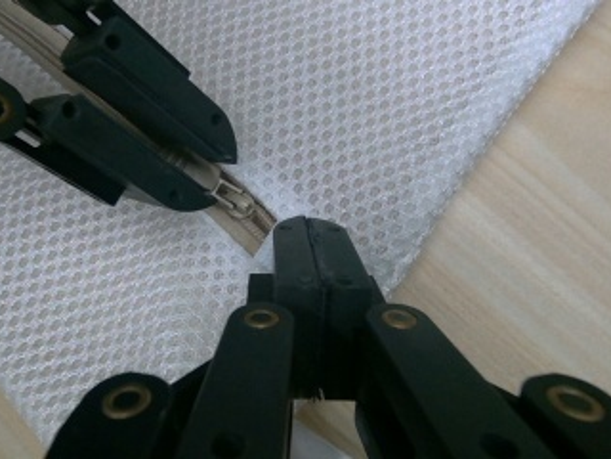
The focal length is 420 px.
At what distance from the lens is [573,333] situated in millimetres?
111

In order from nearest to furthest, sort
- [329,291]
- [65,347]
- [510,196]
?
[329,291]
[65,347]
[510,196]

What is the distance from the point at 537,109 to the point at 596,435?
98 mm

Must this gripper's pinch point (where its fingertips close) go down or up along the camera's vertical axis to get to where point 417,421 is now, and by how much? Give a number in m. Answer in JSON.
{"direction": "down", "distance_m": 0.017}

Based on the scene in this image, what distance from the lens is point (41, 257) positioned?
3.96 inches

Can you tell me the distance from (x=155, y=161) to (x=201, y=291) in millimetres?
33

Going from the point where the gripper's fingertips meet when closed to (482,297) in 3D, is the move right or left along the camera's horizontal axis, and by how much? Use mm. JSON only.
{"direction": "right", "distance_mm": 47}

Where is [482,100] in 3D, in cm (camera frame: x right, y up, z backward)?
(4.6, 3.4, -11.3)

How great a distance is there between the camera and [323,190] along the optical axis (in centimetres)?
10.4

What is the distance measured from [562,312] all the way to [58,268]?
0.425 feet

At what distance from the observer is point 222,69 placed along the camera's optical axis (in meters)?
0.128

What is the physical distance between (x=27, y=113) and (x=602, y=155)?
140 millimetres

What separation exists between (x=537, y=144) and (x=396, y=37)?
5.0 cm

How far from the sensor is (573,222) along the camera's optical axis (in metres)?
0.117

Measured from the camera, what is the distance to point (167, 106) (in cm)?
8.7

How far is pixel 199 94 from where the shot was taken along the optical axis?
3.58 inches

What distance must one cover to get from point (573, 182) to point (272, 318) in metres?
0.098

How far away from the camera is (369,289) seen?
7.0 cm

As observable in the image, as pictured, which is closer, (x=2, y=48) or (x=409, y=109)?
(x=409, y=109)

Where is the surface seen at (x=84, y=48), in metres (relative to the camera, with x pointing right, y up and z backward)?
(-0.043, 0.035, -0.077)

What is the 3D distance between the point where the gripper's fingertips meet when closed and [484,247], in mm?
49

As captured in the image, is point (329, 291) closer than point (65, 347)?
Yes

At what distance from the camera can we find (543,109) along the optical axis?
123 millimetres

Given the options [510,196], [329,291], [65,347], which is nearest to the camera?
[329,291]

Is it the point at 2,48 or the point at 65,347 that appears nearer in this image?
the point at 65,347

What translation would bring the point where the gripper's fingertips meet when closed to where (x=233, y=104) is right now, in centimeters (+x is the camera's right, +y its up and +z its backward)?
(-1.9, 4.2, -0.3)

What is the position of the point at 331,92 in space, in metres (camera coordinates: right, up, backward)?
(0.007, 0.036, -0.111)
